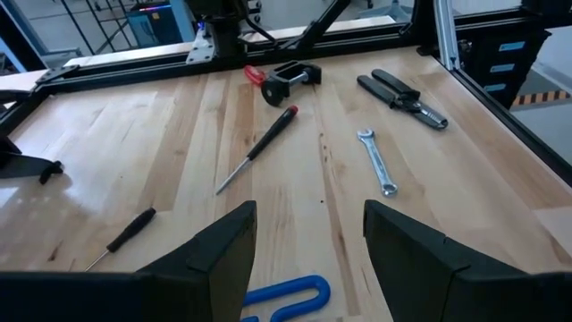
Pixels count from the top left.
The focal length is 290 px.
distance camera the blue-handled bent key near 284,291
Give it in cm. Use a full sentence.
From the viewpoint of this photo, the blue-handled bent key near 284,291 is 23.4 centimeters away.
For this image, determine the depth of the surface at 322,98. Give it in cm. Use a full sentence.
From the lens, the surface at 322,98 is about 44.2 centimeters away.
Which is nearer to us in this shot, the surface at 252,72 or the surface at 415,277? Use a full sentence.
Measured from the camera, the closer of the surface at 252,72 and the surface at 415,277 is the surface at 415,277.
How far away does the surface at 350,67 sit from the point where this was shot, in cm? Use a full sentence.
Along the camera's viewing axis, the surface at 350,67 is 50.6 centimeters out.
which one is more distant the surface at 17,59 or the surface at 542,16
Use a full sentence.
Comparing the surface at 17,59 with the surface at 542,16, the object at greater depth is the surface at 17,59.
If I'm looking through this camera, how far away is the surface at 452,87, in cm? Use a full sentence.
The surface at 452,87 appears at a camera distance of 42.8 centimeters.
